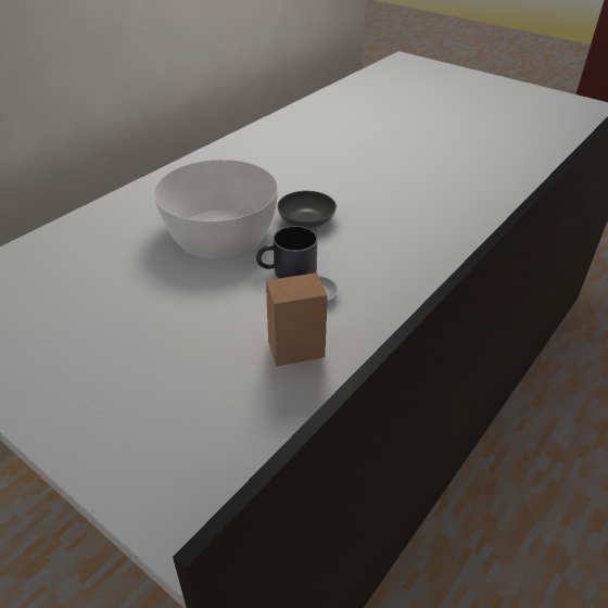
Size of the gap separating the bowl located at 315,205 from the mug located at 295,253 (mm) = 80
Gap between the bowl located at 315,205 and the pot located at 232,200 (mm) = 19
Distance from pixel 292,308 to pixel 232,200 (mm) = 536
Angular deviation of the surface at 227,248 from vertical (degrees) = 21
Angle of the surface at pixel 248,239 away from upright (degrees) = 19
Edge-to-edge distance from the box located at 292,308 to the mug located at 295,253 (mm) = 154
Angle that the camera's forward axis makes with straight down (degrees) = 50
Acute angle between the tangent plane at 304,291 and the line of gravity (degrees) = 90
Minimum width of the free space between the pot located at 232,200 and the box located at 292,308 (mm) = 238
